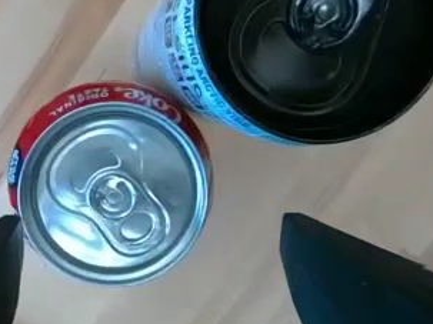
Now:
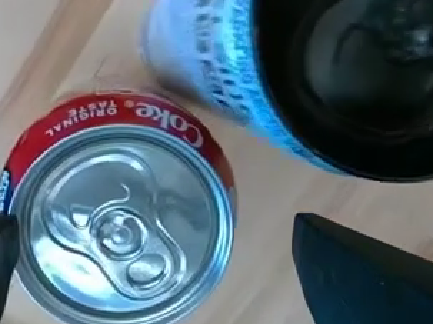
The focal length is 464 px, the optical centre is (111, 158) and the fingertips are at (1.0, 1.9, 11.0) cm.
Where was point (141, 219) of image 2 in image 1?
[131, 183]
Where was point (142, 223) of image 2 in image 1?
[131, 186]
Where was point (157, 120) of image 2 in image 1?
[142, 101]
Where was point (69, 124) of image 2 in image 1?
[69, 105]
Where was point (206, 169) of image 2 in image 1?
[184, 139]
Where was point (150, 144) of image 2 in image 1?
[137, 120]
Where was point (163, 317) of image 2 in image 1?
[151, 270]
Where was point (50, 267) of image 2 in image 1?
[54, 227]
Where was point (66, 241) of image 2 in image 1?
[67, 203]
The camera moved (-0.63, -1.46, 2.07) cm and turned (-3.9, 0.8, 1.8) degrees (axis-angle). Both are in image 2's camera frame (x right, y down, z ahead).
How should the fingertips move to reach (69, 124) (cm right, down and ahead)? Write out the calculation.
Same point in image 1: (69, 105)
Lens distortion: small
With the camera's turn undone = (69, 105) rotated by (3.9, -0.8, -1.8) degrees = (60, 74)
Shift in y = 74 - 124 = -50 px
Pixels from centre = 74 - 158 = -84 px
Depth = (focal length * move down - pixels from centre * move ahead) / shift = (464 * (-1.46) - (-84) * 2.07) / (-50) = (-677.44 - (-173.88)) / (-50) = -503.56 / (-50) = 10.1 cm
Right of the camera = (x - centre x) * depth / focal length = (69 - 111) * 10.1 / 464 = -0.9 cm
Down from the camera = (y - centre y) * depth / focal length = (124 - 158) * 10.1 / 464 = -0.7 cm
From the fingertips = (right, down, depth) - fingertips = (-0.9, -0.7, 10.1) - (1.0, 1.9, 11.0) = (-1.9, -2.6, -0.9) cm
Between the fingers? no
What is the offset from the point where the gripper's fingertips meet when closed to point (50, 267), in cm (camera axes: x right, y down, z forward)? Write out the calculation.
Same point in image 1: (54, 227)
Lens distortion: small
With the camera's turn undone = (54, 227) rotated by (3.9, -0.8, -1.8) degrees = (50, 197)
Shift in y = 197 - 267 = -70 px
Pixels from centre = 197 - 158 = 39 px
Depth = (focal length * move down - pixels from centre * move ahead) / shift = (464 * (-1.46) - 39 * 2.07) / (-70) = (-677.44 - 80.73) / (-70) = -758.17 / (-70) = 10.8 cm
Right of the camera = (x - centre x) * depth / focal length = (50 - 111) * 10.8 / 464 = -1.4 cm
Down from the camera = (y - centre y) * depth / focal length = (267 - 158) * 10.8 / 464 = 2.5 cm
From the fingertips = (right, down, depth) - fingertips = (-1.4, 2.5, 10.8) - (1.0, 1.9, 11.0) = (-2.4, 0.6, -0.2) cm
Between the fingers? maybe
